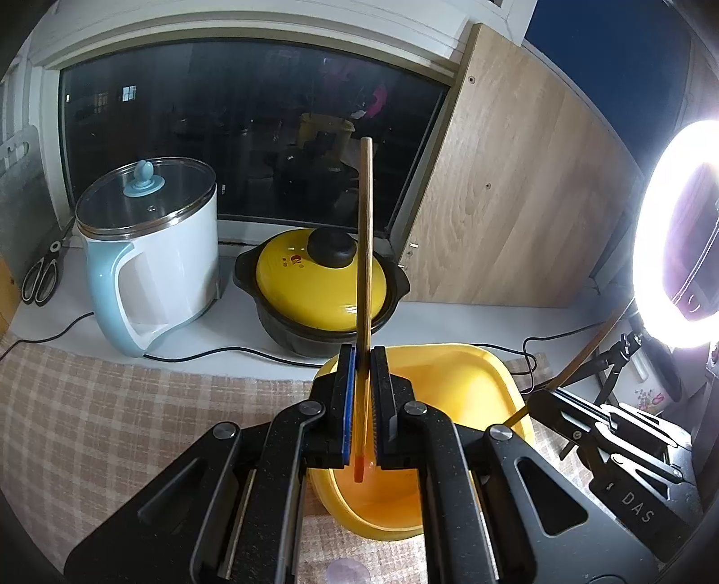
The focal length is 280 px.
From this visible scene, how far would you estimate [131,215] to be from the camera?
17.6 cm

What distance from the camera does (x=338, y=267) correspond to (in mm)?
275

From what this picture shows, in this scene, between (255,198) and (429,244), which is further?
(255,198)

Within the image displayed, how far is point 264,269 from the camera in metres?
0.270

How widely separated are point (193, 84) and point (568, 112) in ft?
1.779

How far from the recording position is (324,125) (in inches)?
13.56

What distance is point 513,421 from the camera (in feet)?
0.471

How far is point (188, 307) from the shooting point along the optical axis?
26.5 cm

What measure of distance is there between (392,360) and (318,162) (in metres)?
0.323

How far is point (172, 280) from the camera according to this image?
0.225m

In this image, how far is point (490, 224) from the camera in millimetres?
373

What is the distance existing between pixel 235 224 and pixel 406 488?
0.431 metres

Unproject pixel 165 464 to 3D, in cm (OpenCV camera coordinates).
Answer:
(-18.0, 16.7, 16.7)

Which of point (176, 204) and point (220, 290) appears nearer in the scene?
point (176, 204)

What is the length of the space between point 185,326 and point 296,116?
31.2 cm

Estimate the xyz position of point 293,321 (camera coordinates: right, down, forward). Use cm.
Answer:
(-6.3, 3.4, 25.3)

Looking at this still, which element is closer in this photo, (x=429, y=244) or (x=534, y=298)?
(x=429, y=244)

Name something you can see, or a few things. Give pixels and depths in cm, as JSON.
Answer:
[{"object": "yellow tub", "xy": [454, 373], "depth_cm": 19.3}, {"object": "thin chopstick", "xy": [365, 251], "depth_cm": 10.8}]
